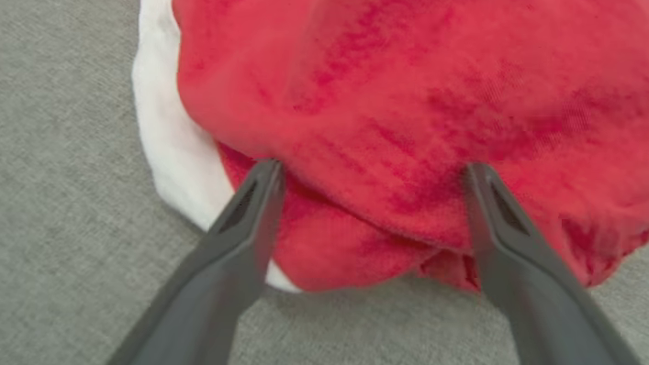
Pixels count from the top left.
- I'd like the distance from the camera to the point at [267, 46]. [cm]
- about 13.3 centimetres
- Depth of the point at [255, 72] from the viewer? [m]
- about 0.128 metres
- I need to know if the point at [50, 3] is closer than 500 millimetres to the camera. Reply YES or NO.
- YES
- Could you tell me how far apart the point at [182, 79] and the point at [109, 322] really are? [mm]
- about 71 millimetres
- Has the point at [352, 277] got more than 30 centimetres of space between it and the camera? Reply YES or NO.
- NO
